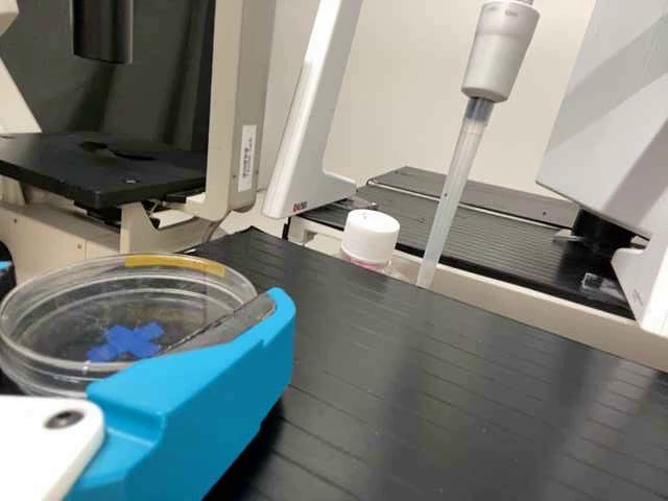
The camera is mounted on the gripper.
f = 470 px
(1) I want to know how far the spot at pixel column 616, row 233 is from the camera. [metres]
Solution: 0.457 meters.
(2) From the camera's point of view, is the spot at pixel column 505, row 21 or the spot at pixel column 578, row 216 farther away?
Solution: The spot at pixel column 578, row 216.
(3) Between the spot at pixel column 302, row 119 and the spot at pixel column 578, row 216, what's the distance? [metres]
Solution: 0.315 meters.
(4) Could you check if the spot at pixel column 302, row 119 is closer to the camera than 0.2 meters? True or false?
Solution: False.
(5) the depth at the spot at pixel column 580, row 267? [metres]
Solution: 0.417 meters.
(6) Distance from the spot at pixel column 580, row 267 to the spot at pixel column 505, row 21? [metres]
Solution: 0.231 meters.
